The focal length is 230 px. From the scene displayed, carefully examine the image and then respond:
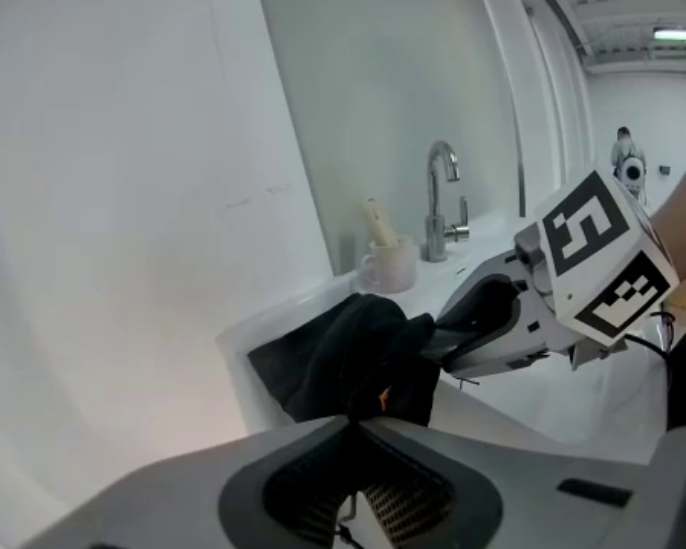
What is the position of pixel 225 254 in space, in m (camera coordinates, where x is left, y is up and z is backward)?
(0.187, 0.035, -0.349)

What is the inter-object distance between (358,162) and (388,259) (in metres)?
0.348

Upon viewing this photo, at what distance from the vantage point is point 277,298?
1.317ft

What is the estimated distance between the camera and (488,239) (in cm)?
61.9

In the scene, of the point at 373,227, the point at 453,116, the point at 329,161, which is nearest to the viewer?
the point at 373,227

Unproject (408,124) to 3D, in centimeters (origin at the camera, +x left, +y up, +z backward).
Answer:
(-21.0, 49.8, -69.0)

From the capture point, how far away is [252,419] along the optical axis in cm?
21.7

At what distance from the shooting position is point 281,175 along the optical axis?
14.86 inches

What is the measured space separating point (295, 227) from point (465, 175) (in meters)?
0.823

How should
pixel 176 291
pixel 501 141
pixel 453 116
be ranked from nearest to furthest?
pixel 176 291
pixel 453 116
pixel 501 141

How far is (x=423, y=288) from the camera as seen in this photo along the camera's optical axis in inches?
17.62

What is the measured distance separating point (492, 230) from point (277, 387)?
31.13 inches

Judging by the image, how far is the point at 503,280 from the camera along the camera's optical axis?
0.181 metres

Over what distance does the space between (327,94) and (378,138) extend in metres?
0.187

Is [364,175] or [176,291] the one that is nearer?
[176,291]

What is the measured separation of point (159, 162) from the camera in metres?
0.281

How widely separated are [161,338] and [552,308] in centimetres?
48.1

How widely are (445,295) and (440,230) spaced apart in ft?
0.499

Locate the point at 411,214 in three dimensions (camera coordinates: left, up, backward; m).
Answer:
(-0.224, 0.199, -0.740)

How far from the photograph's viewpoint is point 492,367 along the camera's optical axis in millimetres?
160

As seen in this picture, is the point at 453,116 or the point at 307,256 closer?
the point at 307,256

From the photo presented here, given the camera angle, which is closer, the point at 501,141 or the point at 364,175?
the point at 364,175

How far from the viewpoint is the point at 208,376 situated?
350mm
